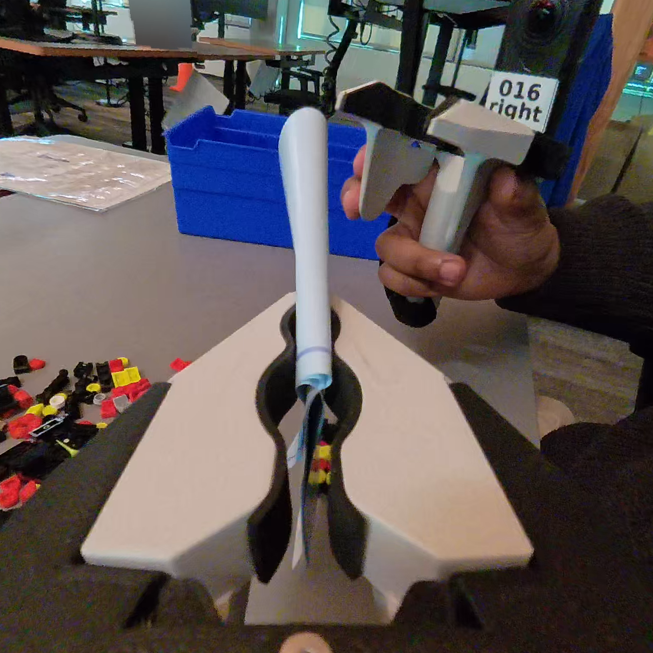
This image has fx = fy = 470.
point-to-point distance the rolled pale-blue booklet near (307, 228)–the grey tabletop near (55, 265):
37.3 cm
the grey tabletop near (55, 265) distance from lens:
41.7 cm
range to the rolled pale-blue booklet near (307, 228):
12.9 cm
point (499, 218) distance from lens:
27.6 cm
